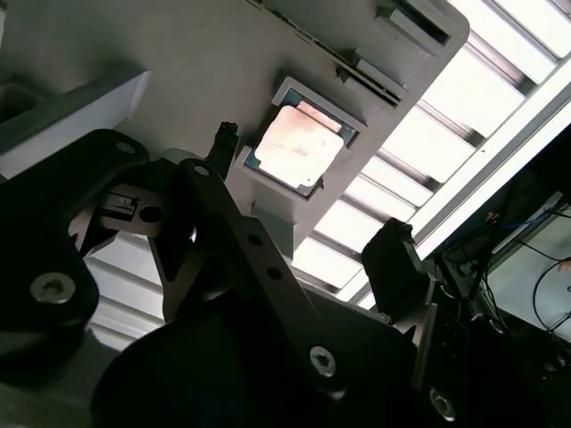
Roughly how far is the point at (x=42, y=310) from the point at (x=207, y=65) in the actual scene?

177 mm

Report the depth difference of the point at (x=315, y=284) with respect to the point at (x=17, y=167).

196 mm

How far off is the point at (x=561, y=194) from whoever took this picture?

913 mm

Let me know whether the point at (x=42, y=310) is farther from the camera than 130 mm.

no

I'd like to know the distance between the point at (x=427, y=333) and the point at (x=561, y=194).

1080 mm

the camera and the point at (x=207, y=65) less than 300 mm apart?

yes

Guess how far the point at (x=391, y=338) is from the lens.

85 mm

Estimate depth: the point at (x=427, y=333).

85 mm

